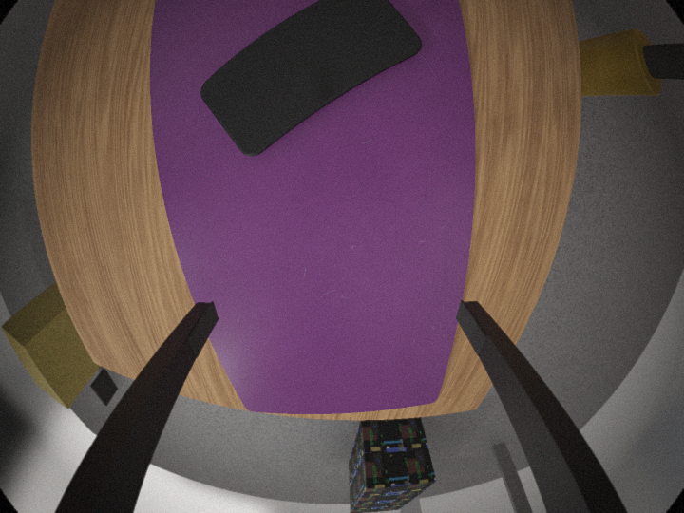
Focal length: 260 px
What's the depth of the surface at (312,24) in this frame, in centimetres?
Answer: 11.5 cm
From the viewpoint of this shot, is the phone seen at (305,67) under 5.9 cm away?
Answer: no
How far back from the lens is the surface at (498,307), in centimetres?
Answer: 21.4 cm
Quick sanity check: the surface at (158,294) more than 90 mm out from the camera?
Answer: yes
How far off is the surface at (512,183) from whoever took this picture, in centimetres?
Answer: 16.7 cm
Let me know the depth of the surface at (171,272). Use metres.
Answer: 0.195 m
